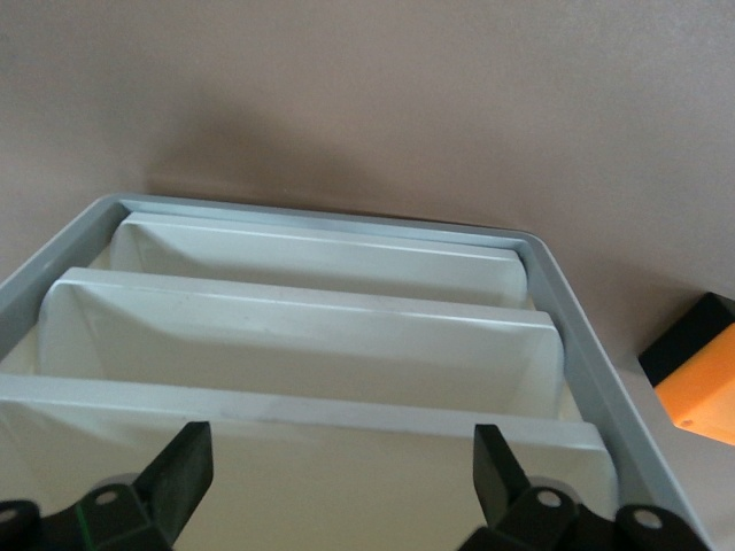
Prompt: Quick one: depth of the spot at pixel (129, 105) in cm?
Response: 25.8 centimetres.

Prompt: What's the distance between the spot at pixel (461, 296) and the spot at pixel (129, 105) in cm?
Response: 23.2 centimetres.

Prompt: does the spot at pixel (520, 232) exceed 20 centimetres in distance from the camera
(Y/N)
Response: Y.

Prompt: Has the spot at pixel (270, 130) got more than 11 centimetres of space between it and the camera? (Y/N)
Response: Y.

Prompt: depth from camera for the spot at pixel (293, 164)
Give it in cm.
Response: 27.5 centimetres.

